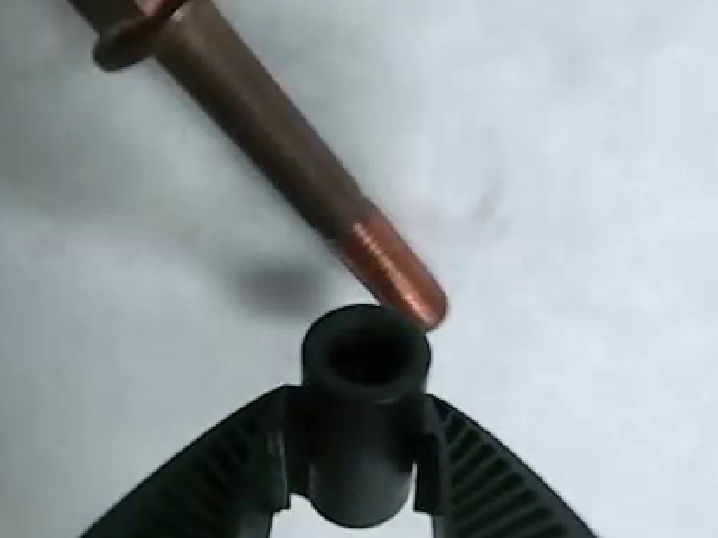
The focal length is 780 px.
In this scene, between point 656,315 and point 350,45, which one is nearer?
point 350,45

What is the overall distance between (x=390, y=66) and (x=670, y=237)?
52mm

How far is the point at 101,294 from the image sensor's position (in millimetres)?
134

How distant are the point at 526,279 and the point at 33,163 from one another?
7.7 centimetres

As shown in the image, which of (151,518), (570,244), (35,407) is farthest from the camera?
(35,407)

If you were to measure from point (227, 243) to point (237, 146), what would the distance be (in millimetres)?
20

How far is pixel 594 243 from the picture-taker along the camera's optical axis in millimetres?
122

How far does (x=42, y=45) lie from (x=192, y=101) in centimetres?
2.0

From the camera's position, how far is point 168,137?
112 mm

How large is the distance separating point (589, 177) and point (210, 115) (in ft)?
0.179

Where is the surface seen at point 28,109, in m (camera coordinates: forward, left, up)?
(0.110, 0.045, 0.022)

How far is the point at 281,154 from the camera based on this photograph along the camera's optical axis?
0.346ft

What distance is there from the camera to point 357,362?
0.412 ft

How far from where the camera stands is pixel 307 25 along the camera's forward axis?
100mm

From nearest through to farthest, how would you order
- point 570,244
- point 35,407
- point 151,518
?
point 151,518 < point 570,244 < point 35,407

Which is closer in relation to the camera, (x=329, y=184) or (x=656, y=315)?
(x=329, y=184)

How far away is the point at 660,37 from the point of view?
3.90 inches

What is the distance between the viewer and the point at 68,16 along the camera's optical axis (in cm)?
10.1

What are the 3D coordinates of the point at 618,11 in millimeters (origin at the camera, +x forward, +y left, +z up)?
(97, -32, 32)

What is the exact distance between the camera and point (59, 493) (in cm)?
17.4

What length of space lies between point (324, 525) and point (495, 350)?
2.67 inches

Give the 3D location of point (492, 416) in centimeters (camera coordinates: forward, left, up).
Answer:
(15.1, -2.6, -2.9)

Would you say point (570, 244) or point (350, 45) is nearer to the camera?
point (350, 45)
